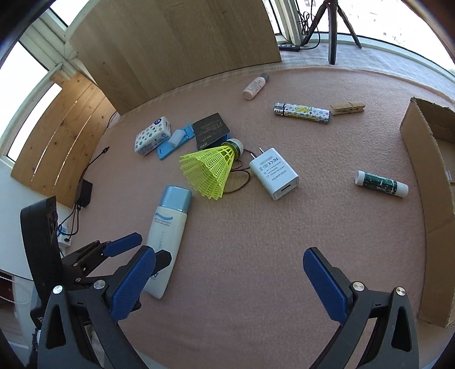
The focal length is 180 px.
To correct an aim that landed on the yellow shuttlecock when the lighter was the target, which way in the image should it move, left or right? Right
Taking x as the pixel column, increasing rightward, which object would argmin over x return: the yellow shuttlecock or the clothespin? The yellow shuttlecock
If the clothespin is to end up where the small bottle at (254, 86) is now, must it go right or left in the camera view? Left
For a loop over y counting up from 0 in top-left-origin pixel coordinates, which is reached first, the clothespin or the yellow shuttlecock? The clothespin
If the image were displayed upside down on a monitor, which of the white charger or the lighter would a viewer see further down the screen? The lighter
